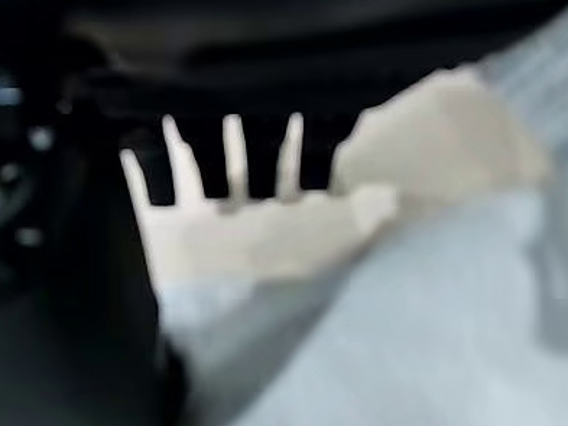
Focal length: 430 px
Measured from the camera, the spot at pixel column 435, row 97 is one hundred ninety-six millimetres away.
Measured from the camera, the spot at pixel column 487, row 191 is one hundred eighty-five millimetres away.
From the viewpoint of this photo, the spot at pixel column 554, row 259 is one hundred forty-eight millimetres away.
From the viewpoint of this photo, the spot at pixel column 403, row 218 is one hundred ninety-seven millimetres away.
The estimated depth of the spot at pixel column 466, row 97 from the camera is one hundred ninety-three millimetres.
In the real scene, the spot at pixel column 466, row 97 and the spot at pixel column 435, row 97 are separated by twelve millimetres, point to point.
